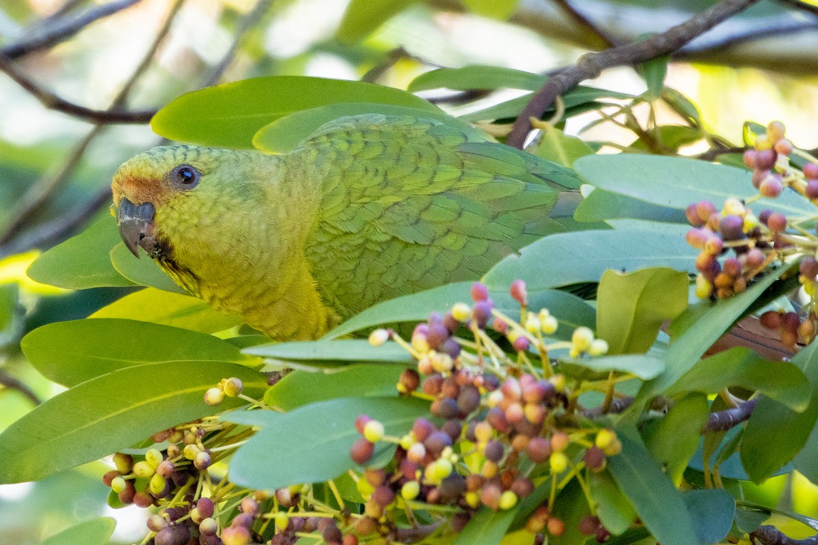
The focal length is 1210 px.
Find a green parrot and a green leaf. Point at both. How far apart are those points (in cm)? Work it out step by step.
Green parrot: pixel (337, 218), depth ≈ 46.6 cm
Green leaf: pixel (261, 105), depth ≈ 48.5 cm
Offset in the image plane ≈ 5.6 cm
Depth offset = 48.5 - 46.6 = 1.9 cm
Distance = sqrt(offset in the image plane^2 + depth offset^2) = sqrt(5.6^2 + 1.9^2) = 5.9 cm
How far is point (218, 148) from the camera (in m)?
0.491
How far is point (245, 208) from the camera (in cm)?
48.5
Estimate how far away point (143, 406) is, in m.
0.386
